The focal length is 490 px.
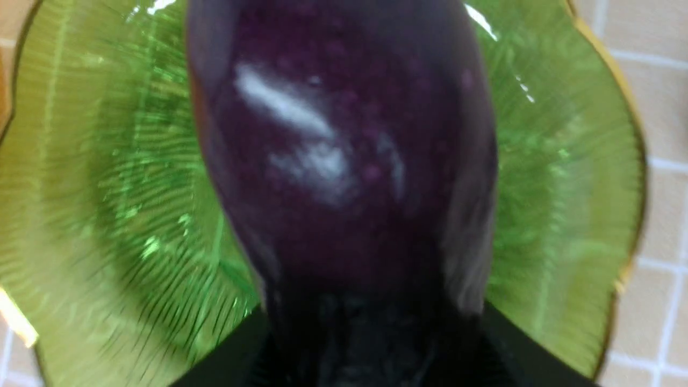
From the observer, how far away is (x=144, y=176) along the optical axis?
0.752 feet

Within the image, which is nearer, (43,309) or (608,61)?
(608,61)

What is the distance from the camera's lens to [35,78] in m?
0.204

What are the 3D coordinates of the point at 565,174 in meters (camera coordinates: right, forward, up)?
(0.084, 0.195, 0.011)

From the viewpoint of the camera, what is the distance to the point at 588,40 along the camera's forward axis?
174 mm

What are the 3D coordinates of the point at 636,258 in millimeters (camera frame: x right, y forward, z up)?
(119, 207, -24)

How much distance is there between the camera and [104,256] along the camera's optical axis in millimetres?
228

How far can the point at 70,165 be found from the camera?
21.9 cm

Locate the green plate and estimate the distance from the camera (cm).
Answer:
(80, 188), 22.3 cm

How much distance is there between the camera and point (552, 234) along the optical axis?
0.198 metres

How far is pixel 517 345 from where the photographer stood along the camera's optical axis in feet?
0.288

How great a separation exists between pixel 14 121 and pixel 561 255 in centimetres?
22.9

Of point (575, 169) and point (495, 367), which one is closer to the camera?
point (495, 367)

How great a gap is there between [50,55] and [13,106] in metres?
0.026

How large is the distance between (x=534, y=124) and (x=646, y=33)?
6.4 cm

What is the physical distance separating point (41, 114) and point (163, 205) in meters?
0.062

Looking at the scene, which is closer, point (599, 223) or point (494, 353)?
point (494, 353)

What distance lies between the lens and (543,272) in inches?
7.79
